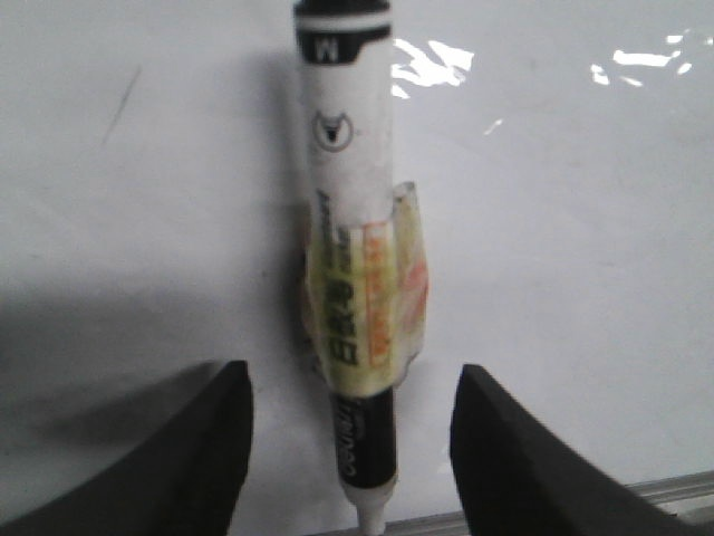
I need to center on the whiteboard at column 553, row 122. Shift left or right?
right
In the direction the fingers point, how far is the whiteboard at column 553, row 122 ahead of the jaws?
0.027 m
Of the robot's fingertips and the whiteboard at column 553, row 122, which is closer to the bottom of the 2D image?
the robot's fingertips
